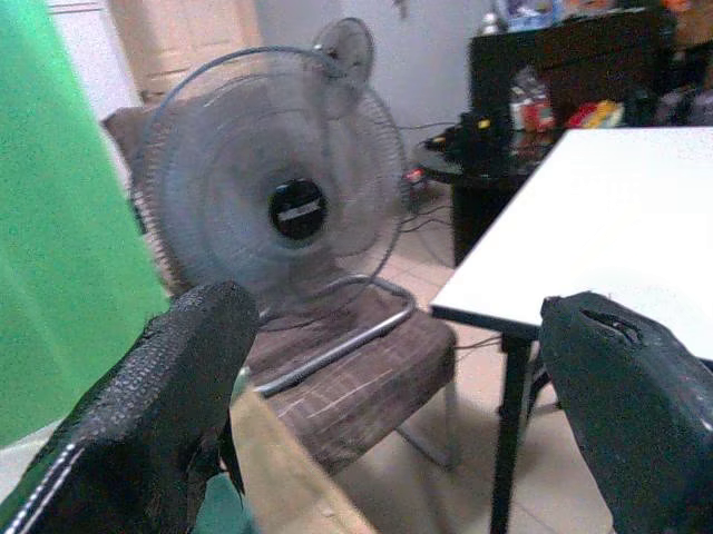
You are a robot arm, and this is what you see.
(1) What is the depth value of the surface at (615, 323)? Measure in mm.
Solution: 77 mm from the camera.
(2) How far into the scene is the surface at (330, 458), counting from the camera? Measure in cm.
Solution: Around 69.6 cm.
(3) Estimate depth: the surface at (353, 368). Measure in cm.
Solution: The camera is 74.8 cm from the surface at (353, 368).
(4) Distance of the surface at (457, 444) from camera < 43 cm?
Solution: No.
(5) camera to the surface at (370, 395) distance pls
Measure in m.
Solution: Estimated at 0.718 m.
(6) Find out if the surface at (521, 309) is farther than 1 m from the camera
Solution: No.
